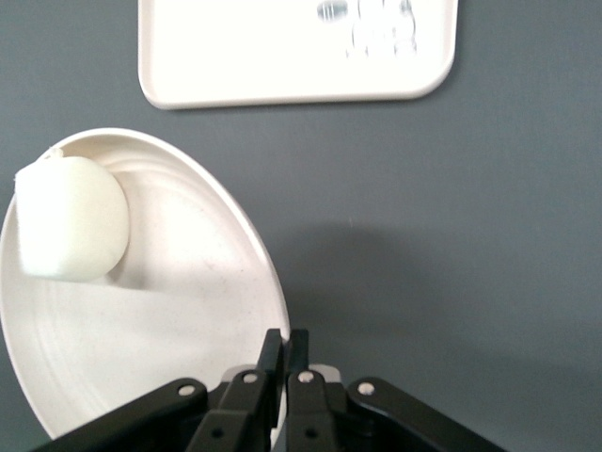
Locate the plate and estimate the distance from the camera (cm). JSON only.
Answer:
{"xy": [188, 325], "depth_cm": 20.6}

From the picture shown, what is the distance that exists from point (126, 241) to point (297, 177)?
0.170 meters

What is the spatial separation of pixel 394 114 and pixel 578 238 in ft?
0.564

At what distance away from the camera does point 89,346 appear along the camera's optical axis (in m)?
0.229

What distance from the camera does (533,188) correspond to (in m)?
0.281

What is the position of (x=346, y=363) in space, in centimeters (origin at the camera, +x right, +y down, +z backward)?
(4.0, 12.7, -33.8)

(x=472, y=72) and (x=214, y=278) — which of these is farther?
(x=472, y=72)

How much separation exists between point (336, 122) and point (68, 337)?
0.854 ft

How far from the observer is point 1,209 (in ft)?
1.506

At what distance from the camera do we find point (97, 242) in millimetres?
192

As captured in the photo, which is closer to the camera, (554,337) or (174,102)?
(554,337)

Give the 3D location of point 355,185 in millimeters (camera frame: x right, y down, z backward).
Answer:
(46, -37, -323)

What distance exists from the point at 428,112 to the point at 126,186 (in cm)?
23.6

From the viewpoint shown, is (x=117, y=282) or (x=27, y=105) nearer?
(x=117, y=282)

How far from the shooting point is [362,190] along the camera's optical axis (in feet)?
1.054

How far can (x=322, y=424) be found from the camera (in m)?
0.090

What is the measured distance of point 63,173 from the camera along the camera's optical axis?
0.593ft

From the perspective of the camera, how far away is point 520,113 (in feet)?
0.919
